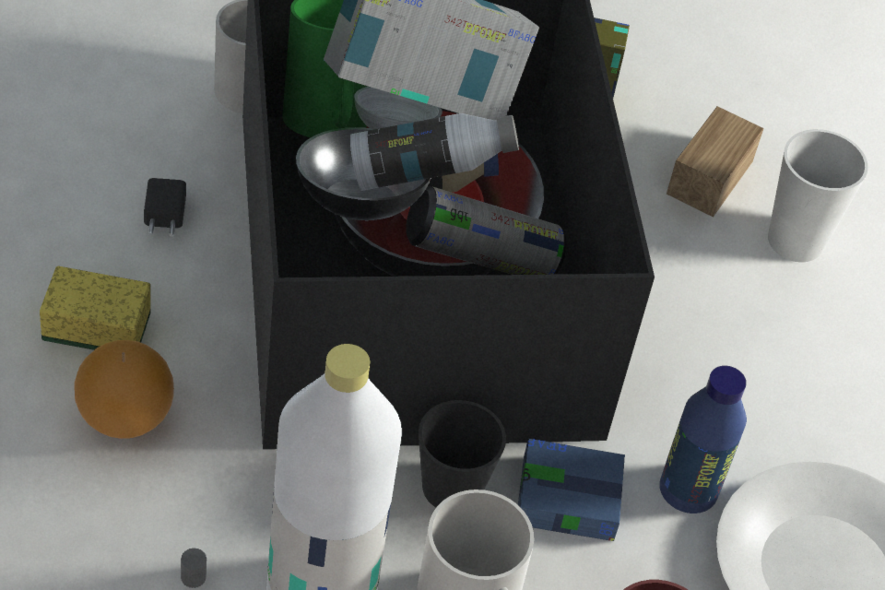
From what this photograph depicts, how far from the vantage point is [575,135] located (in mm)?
1781

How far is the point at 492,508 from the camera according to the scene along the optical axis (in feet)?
4.990

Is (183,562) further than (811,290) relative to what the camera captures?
No

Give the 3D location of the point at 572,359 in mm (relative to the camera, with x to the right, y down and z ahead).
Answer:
(108, 53, 1599)

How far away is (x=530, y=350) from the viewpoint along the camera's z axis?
5.197 ft

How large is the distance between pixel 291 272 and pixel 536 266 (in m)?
0.241

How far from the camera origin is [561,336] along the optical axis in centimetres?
157.4

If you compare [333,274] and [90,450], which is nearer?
[90,450]

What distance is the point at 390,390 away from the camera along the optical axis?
1.605 meters

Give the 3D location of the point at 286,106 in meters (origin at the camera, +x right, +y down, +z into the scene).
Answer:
(-0.143, -0.172, 1.773)

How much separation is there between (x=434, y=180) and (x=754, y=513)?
40.4 cm

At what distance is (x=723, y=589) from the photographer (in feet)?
5.277

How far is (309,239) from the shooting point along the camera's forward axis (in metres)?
1.805

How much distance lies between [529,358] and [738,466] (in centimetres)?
23.4

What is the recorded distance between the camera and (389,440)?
1.369m

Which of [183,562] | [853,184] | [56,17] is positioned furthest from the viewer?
[56,17]

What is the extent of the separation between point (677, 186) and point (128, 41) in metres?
0.569
